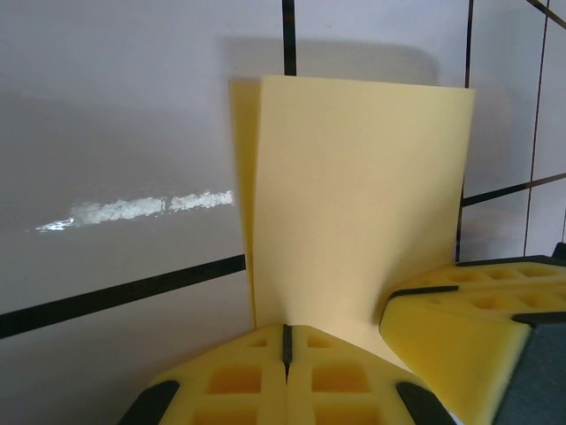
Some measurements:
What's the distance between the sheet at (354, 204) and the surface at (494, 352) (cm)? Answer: 5.1 cm.
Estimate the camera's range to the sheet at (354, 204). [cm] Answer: 9.8 cm.
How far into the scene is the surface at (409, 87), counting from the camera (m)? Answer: 0.103 m.
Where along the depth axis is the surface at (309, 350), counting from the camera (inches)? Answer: 3.0 in.
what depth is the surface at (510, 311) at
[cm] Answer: 9.4 cm.
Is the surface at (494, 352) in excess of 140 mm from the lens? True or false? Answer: False.
